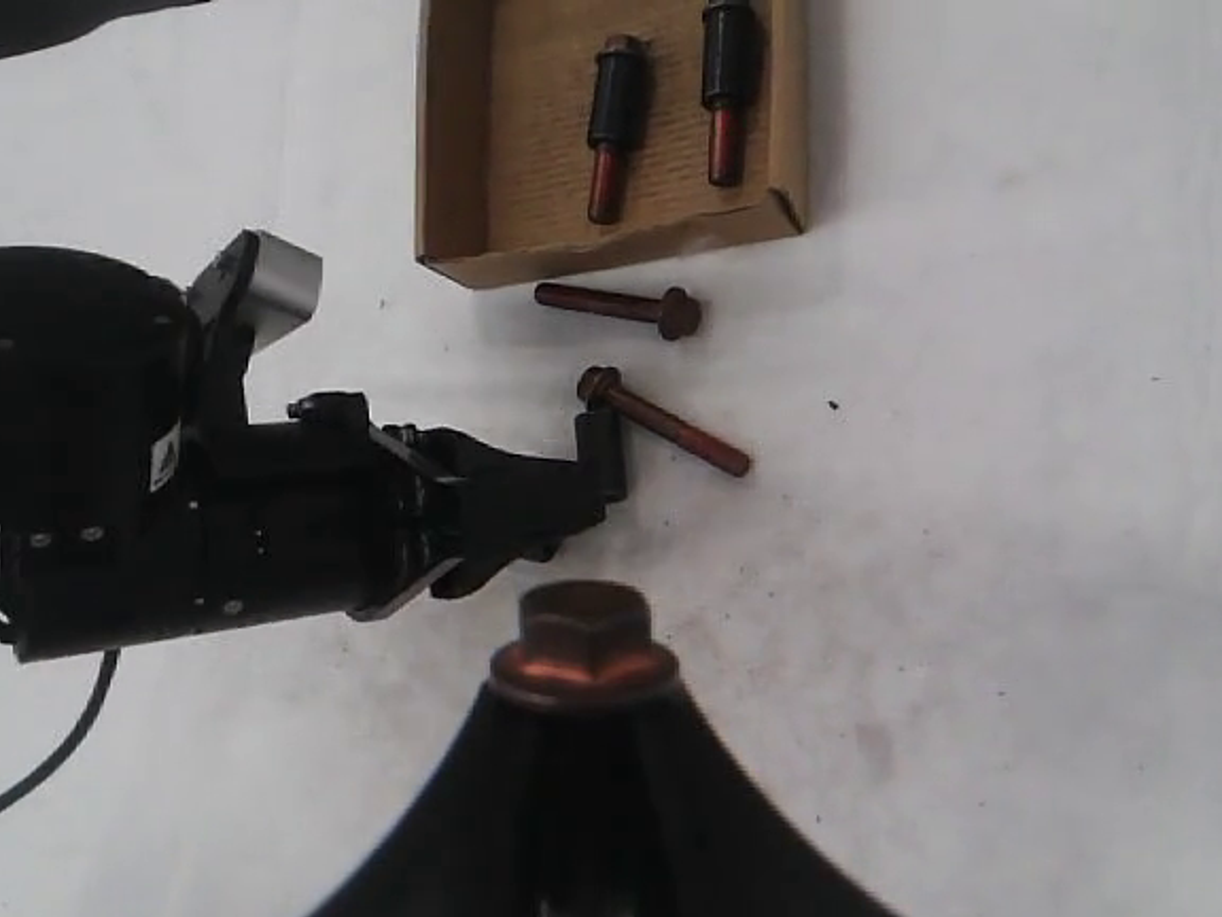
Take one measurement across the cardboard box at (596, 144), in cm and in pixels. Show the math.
Actual size ~ 15.6 cm
Opposite edges: (419, 144), (805, 144)
Size in pixels = 805 - 419 = 386 px
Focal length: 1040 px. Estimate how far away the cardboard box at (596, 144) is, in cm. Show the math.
Depth = focal length * actual size / size in pixels = 1040 * 15.6 / 386 = 42.0 cm
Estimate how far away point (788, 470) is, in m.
0.372
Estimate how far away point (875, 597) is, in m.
0.352
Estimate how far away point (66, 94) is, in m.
0.612
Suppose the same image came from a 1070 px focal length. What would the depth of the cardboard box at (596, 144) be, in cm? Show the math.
Depth = focal length * actual size / size in pixels = 1070 * 15.6 / 386 = 43.2 cm
